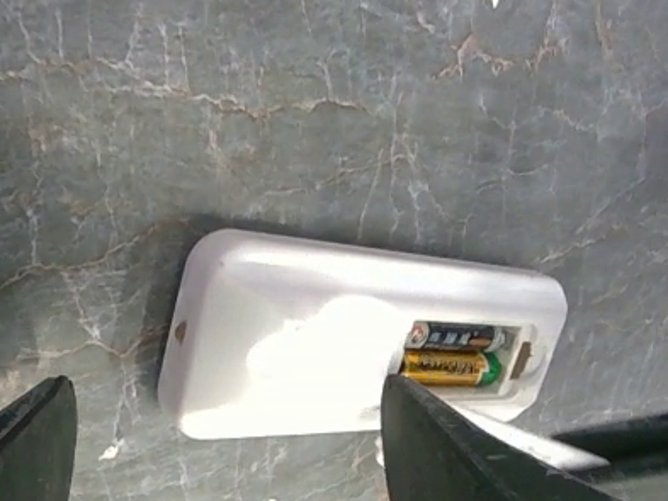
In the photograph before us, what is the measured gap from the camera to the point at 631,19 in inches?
9.53

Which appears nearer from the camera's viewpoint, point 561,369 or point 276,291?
point 276,291

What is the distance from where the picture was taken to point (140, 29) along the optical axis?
14.5 centimetres

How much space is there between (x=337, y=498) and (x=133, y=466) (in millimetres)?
76

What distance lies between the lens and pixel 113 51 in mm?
143

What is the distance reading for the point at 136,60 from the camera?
14.7cm

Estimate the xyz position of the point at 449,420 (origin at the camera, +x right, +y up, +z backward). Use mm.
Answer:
(18, -27, -117)

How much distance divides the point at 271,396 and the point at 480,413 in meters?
0.076

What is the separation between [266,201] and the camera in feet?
0.578

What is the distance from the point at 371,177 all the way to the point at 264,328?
54 mm

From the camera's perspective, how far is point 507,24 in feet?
0.686

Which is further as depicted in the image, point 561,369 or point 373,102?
point 561,369

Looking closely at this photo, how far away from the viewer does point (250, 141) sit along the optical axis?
0.554 ft

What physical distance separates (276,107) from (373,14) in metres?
0.033

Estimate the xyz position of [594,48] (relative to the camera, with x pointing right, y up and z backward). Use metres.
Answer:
(0.076, 0.060, -0.235)

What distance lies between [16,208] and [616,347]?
239mm

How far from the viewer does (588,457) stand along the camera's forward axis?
0.619ft

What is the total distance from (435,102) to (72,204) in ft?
0.331

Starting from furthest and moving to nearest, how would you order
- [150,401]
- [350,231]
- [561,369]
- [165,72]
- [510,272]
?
[561,369] → [510,272] → [350,231] → [150,401] → [165,72]

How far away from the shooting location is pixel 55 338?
152mm

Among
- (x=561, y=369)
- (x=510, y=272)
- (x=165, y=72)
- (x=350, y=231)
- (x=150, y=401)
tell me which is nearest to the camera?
(x=165, y=72)

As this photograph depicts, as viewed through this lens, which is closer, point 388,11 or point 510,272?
point 388,11

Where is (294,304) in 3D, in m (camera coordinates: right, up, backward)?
(-0.009, -0.012, -0.166)
